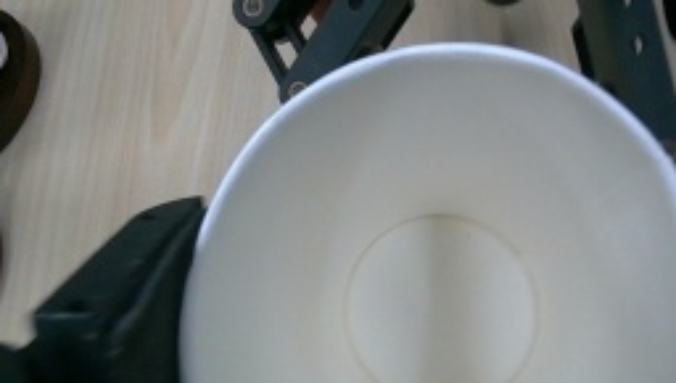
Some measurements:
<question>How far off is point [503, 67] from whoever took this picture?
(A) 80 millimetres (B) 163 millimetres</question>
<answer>A</answer>
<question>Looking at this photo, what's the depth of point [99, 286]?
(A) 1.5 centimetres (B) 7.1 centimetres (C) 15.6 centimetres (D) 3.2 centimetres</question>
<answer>B</answer>
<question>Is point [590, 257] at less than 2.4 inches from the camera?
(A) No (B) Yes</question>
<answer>A</answer>
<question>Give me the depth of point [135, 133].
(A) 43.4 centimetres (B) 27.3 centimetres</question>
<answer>B</answer>
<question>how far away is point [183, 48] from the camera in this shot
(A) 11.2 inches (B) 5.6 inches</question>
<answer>A</answer>
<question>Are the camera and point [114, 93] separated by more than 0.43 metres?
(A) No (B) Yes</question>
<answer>A</answer>
